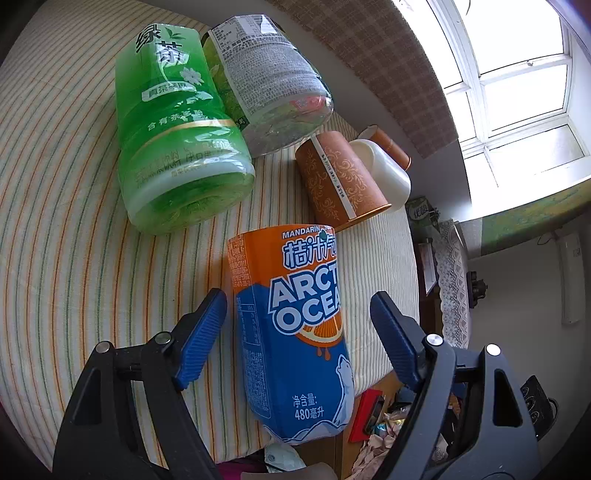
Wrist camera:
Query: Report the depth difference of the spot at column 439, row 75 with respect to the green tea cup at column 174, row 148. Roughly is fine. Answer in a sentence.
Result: Along the optical axis, the spot at column 439, row 75 is offset behind the green tea cup at column 174, row 148 by 87 cm.
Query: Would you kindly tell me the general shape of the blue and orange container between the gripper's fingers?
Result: Roughly cylindrical
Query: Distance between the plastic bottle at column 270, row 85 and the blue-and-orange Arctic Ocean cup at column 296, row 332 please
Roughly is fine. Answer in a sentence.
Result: distance from the plastic bottle at column 270, row 85 to the blue-and-orange Arctic Ocean cup at column 296, row 332 is roughly 13 cm
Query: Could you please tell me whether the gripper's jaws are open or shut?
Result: Open
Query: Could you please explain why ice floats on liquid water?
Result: Ice floats because it is less dense than liquid water.
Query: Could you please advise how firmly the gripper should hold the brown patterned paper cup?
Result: Gently, to avoid crushing it
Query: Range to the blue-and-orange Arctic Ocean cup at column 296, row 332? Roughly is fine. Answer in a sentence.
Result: The camera depth at the blue-and-orange Arctic Ocean cup at column 296, row 332 is 10 cm.
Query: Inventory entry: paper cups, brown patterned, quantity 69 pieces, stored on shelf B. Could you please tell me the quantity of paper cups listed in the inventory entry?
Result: 69 pieces
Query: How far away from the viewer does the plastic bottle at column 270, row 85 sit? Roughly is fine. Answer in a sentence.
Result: From the viewpoint of this photo, the plastic bottle at column 270, row 85 is 11 cm away.
